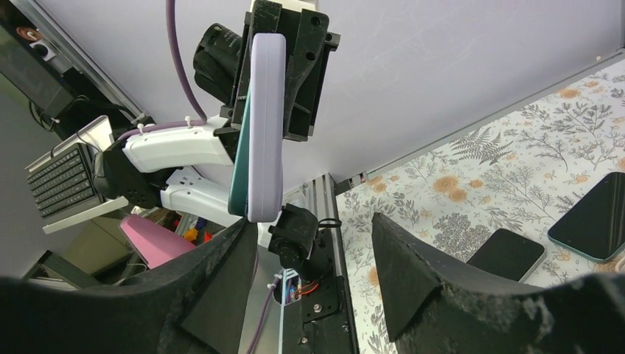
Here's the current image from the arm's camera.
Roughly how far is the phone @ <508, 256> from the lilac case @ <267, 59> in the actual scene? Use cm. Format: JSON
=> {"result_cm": 45.4}
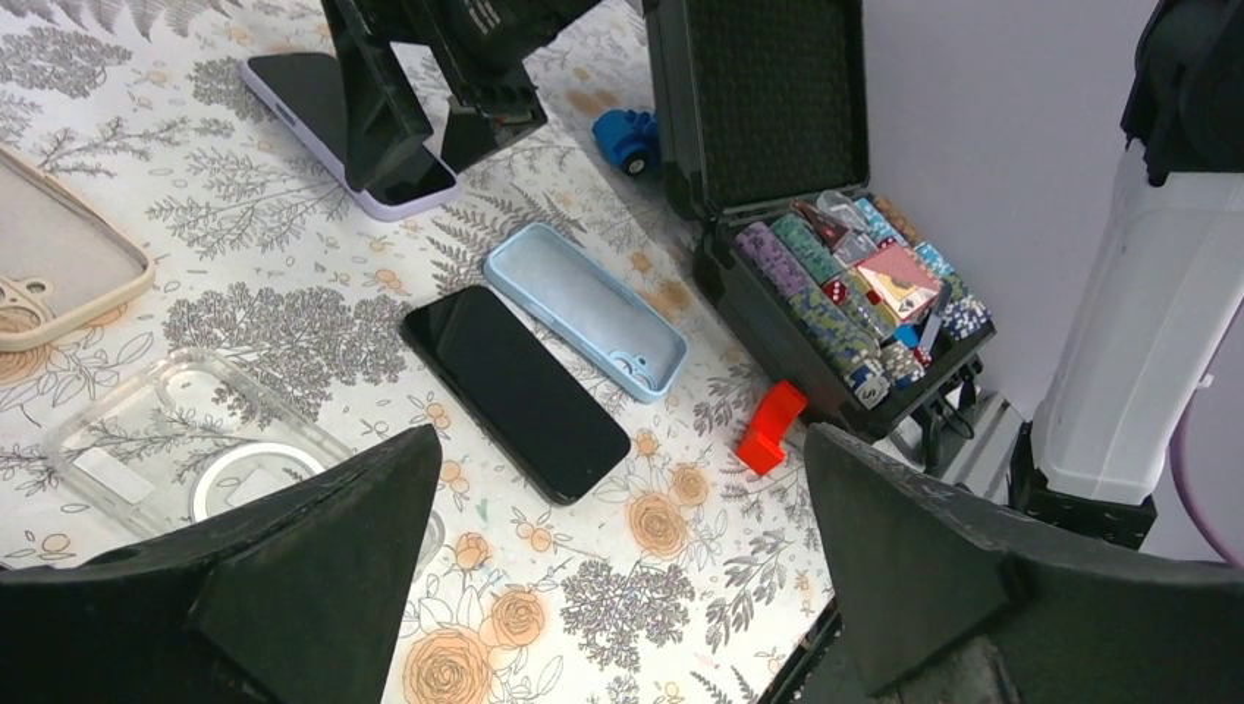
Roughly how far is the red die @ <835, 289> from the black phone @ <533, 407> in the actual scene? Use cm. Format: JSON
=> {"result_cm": 27.4}
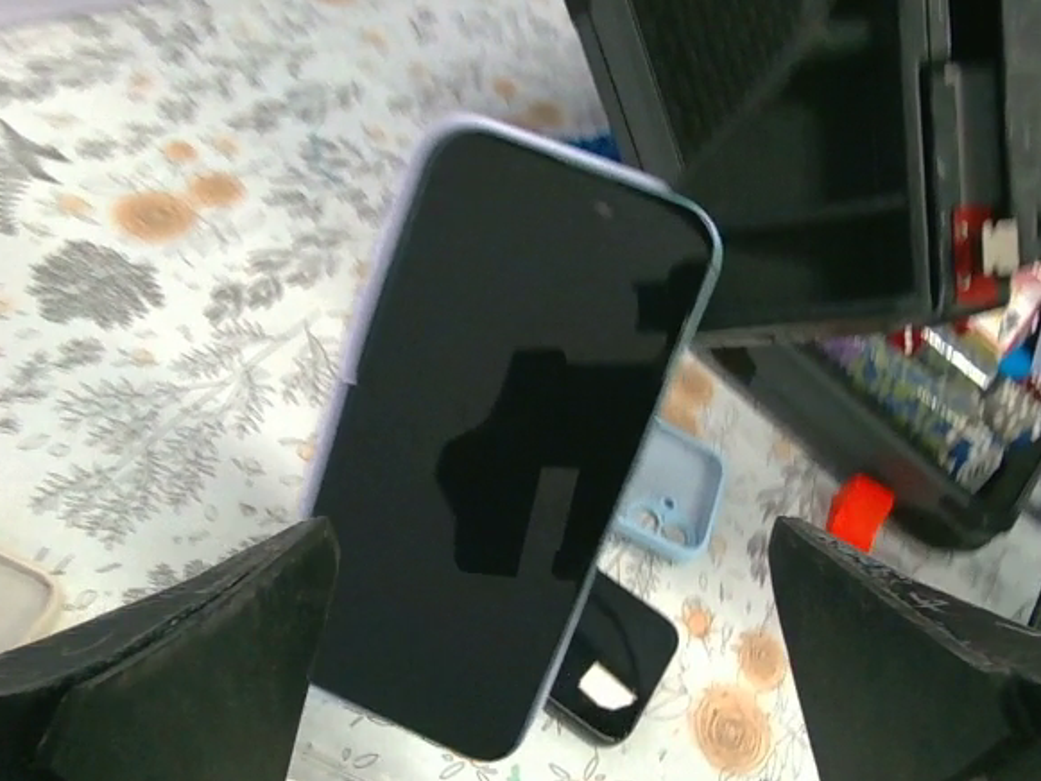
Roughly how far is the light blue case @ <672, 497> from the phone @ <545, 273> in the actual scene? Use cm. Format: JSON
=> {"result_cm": 26.9}
